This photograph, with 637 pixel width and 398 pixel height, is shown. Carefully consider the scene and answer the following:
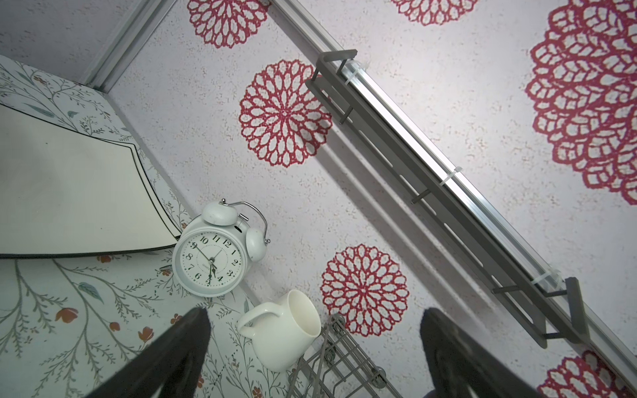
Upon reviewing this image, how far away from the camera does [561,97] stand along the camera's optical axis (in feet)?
1.196

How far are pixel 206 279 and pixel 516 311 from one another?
1.427 ft

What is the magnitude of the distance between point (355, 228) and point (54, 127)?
524 mm

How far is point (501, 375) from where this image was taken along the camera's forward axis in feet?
0.206

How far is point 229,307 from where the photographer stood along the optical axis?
0.379m

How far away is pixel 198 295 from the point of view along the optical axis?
12.80 inches

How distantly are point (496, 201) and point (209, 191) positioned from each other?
1.873 ft

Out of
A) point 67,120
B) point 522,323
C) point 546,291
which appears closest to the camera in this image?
point 522,323

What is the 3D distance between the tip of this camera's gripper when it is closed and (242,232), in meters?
0.272

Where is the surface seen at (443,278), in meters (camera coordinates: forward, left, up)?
(0.413, -0.237, -0.143)

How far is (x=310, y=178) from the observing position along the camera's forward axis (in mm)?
462

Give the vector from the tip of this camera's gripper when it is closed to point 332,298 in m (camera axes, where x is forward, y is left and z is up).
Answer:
(0.363, -0.034, -0.148)

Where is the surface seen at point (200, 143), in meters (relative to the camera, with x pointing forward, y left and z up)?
(0.509, 0.264, 0.111)

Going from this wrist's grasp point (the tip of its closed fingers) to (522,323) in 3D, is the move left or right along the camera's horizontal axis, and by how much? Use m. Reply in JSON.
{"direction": "right", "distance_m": 0.270}

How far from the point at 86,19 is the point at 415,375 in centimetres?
94.0

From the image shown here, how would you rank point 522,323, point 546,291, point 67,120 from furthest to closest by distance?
1. point 67,120
2. point 546,291
3. point 522,323

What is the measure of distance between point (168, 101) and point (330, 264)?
51.2 centimetres

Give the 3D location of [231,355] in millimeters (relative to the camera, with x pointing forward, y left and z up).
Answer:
(324, 123, -217)

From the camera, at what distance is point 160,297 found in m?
0.300

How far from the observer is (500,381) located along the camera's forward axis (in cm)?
6.1

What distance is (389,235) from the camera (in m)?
0.433

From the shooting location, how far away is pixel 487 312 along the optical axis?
1.305ft

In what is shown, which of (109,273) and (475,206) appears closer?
(109,273)

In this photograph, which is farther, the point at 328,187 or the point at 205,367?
the point at 328,187

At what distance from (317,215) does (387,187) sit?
5.82 inches

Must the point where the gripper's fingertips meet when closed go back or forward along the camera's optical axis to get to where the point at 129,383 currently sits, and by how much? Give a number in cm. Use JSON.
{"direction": "back", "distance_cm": 3.5}

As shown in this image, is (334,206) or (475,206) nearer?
(475,206)
